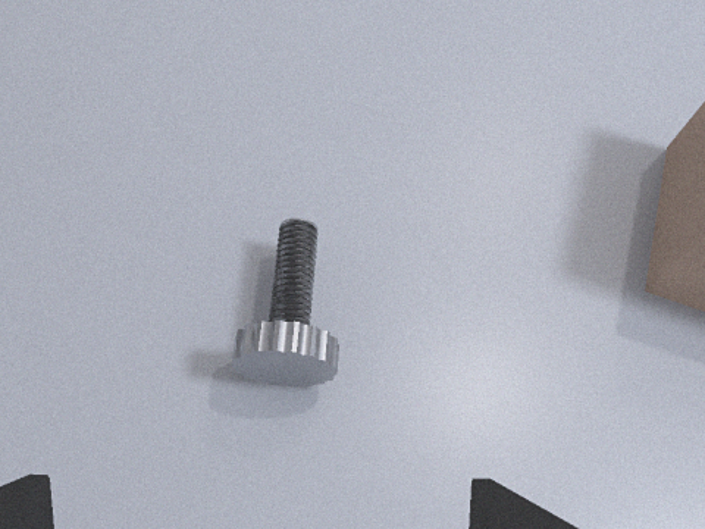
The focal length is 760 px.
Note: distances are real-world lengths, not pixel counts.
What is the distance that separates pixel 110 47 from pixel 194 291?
101mm

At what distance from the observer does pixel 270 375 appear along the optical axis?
212 mm

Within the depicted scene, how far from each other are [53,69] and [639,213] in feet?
0.679

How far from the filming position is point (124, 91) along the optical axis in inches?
10.26

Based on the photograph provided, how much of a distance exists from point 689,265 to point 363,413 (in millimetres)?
106

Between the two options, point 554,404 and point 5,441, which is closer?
point 5,441

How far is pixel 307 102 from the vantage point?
268 millimetres

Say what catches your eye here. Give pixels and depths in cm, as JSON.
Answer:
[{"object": "bolt", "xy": [288, 341], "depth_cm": 19.6}]

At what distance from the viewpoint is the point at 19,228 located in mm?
232

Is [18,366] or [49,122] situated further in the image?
[49,122]

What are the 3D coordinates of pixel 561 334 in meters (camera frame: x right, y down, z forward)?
(0.065, 0.022, 0.238)

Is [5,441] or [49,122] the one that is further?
[49,122]

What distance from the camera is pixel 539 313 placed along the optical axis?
24.1 cm

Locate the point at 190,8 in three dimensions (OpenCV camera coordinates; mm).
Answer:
(-60, -95, 281)

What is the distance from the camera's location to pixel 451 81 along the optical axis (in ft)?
0.920

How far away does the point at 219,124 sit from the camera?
0.850ft

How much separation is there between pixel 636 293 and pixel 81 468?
6.94 inches

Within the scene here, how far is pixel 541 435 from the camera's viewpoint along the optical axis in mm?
223
